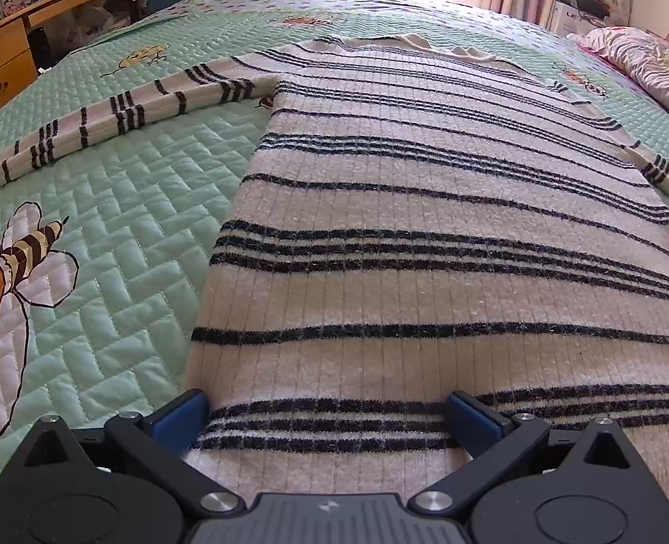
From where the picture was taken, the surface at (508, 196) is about 213 millimetres away.
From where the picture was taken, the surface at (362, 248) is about 175 millimetres away.
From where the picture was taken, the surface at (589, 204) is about 223 millimetres away.
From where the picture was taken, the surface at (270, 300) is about 153 millimetres away.
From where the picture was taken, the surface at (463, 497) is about 57 millimetres away.
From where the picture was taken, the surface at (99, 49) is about 547 millimetres away.
